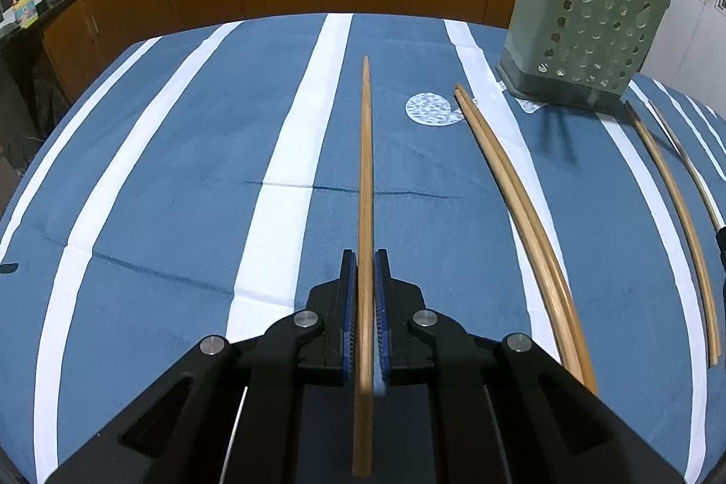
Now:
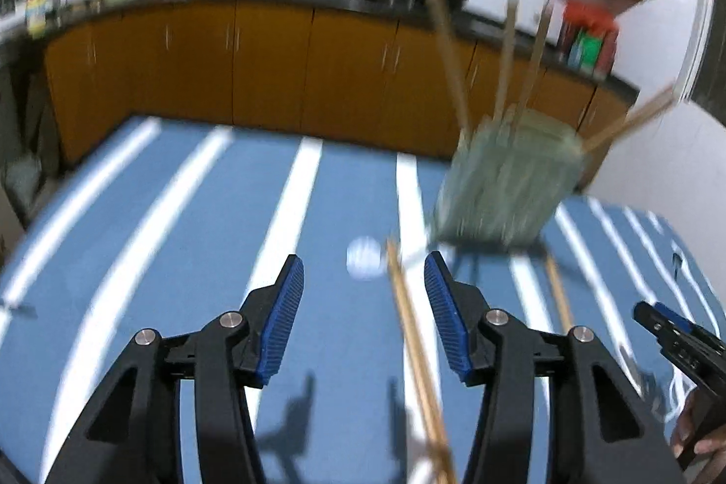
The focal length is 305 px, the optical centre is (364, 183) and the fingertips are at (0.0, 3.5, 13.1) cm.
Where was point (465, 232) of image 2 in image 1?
[545, 83]
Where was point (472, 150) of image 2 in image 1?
out of view
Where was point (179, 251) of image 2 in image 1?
[174, 143]
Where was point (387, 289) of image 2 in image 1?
[470, 145]
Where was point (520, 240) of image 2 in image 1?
[606, 99]
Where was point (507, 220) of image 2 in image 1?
[593, 64]
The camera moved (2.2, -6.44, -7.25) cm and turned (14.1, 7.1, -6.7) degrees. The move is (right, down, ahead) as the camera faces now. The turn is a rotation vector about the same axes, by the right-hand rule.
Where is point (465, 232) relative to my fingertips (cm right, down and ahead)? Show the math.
Match in image 1: (545, 83)
Lens distortion: too large to triangulate
Depth by eye ≈ 30.0 cm
Right of the camera ≈ 10.4 cm
Down from the camera ≈ 5.1 cm
From the fingertips = (right, down, depth) − fingertips = (10.4, 5.1, 30.0) − (0.0, 3.5, 13.1) = (10.4, 1.6, 16.9) cm
Between the fingers? no
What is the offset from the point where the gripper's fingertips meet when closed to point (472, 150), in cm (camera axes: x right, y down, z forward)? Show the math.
Match in image 1: out of view, so can't triangulate
Depth by eye ≈ 25.3 cm
Right of the camera ≈ 9.4 cm
Down from the camera ≈ -2.9 cm
From the fingertips = (right, down, depth) − fingertips = (9.4, -2.9, 25.3) − (0.0, 3.5, 13.1) = (9.4, -6.4, 12.2) cm
Between the fingers? no
